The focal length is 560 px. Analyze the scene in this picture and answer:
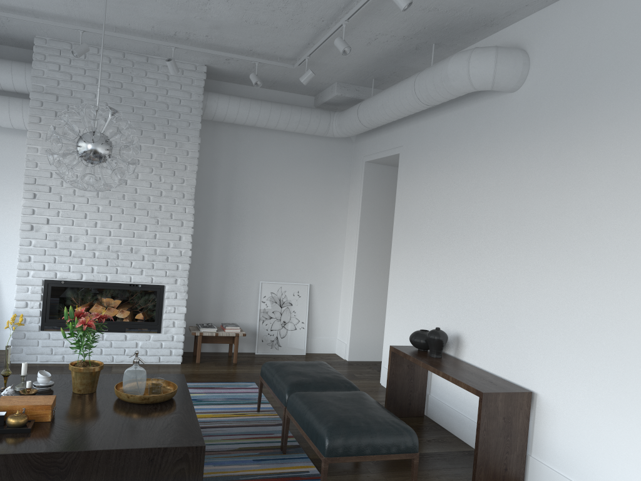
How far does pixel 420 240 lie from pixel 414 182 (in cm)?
61

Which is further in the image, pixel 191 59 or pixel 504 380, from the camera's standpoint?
pixel 191 59

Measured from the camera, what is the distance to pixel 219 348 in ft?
21.9

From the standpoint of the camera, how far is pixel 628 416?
297cm

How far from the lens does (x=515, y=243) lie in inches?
156

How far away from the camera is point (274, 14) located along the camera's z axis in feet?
14.4

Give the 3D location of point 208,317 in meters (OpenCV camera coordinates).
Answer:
(-1.34, 0.92, 6.64)

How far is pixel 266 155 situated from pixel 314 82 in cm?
107

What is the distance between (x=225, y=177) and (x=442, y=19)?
3.31 meters

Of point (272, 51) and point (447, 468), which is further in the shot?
point (272, 51)

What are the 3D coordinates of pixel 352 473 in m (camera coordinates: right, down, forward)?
(0.21, 1.51, 3.60)

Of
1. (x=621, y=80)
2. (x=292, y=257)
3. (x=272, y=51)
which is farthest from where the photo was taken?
(x=292, y=257)

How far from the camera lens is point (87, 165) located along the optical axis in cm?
327

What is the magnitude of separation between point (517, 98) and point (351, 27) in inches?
57.4

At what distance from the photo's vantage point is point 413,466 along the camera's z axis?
3216mm

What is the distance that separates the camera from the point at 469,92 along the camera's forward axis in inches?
166

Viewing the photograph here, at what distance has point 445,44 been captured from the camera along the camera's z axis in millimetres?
4739

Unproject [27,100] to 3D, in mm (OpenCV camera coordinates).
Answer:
(-2940, -1403, 5566)

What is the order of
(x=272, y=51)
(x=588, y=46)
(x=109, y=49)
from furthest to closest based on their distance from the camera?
1. (x=109, y=49)
2. (x=272, y=51)
3. (x=588, y=46)

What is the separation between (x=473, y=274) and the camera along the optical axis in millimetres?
4421

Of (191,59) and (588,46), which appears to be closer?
(588,46)

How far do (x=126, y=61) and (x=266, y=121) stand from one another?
1.59 m

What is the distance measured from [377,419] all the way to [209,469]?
111cm
